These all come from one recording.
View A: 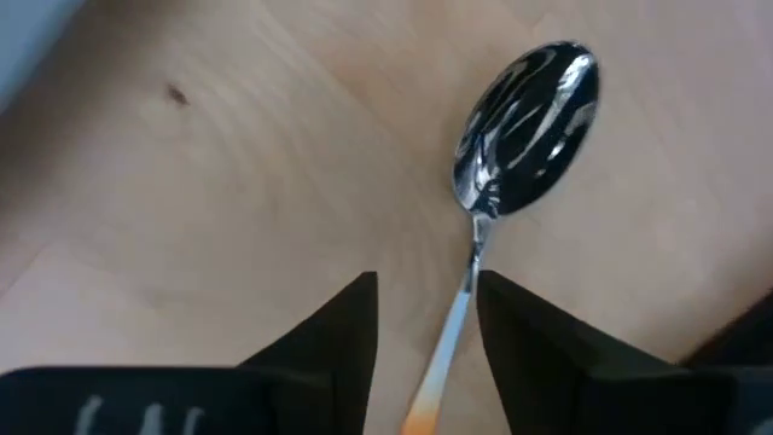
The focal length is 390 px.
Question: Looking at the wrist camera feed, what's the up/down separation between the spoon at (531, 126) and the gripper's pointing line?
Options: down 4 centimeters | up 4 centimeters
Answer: up 4 centimeters

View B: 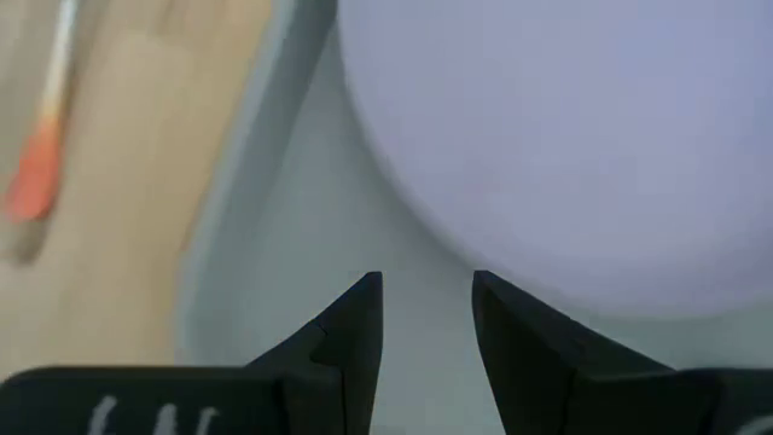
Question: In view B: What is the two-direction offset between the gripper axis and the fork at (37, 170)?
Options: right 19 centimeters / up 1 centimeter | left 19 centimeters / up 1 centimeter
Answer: left 19 centimeters / up 1 centimeter

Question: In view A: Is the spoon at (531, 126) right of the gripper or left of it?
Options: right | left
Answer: right

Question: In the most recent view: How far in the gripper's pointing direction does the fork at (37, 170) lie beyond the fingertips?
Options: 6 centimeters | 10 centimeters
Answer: 10 centimeters

